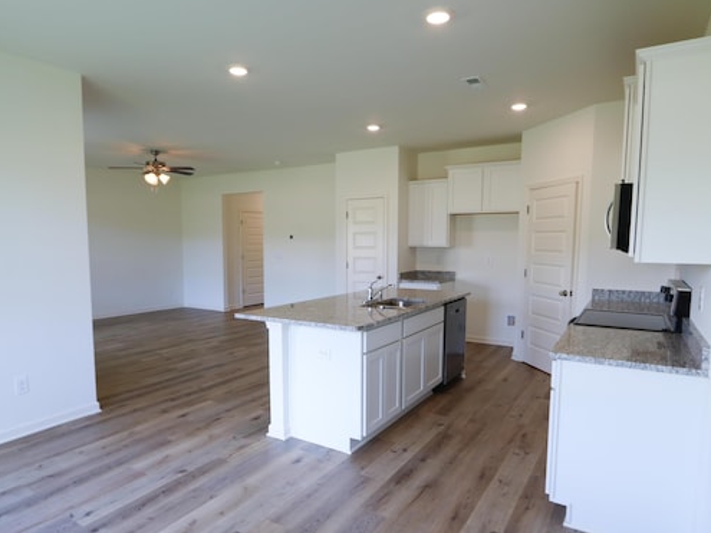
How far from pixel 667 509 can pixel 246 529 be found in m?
1.97

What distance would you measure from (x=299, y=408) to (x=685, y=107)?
2.79m

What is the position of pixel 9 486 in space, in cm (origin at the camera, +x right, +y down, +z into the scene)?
(-204, 129, 254)

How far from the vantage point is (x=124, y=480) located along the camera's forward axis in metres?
2.63

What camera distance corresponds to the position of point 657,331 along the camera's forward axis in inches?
108

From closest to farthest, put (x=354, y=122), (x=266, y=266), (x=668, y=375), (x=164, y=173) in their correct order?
(x=668, y=375)
(x=354, y=122)
(x=164, y=173)
(x=266, y=266)

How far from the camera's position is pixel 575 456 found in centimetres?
223

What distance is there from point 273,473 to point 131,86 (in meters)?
3.26

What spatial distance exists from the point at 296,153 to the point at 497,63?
378 centimetres

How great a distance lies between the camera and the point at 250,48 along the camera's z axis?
3.01m

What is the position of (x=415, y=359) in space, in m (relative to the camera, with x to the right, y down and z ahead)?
(0.49, 0.76, 3.66)

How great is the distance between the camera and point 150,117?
15.2ft

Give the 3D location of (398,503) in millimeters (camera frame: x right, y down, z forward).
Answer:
(234, 1306, 2451)

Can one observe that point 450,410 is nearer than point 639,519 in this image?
No

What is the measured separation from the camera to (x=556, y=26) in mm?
2779

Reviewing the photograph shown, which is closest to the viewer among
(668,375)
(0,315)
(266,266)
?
(668,375)

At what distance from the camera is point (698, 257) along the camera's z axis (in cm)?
199

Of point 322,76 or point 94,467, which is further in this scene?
point 322,76

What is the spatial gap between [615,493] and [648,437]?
0.33m

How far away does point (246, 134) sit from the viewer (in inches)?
213

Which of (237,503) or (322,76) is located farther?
(322,76)

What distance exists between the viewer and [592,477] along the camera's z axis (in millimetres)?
2202

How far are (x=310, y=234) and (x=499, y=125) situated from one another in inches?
149
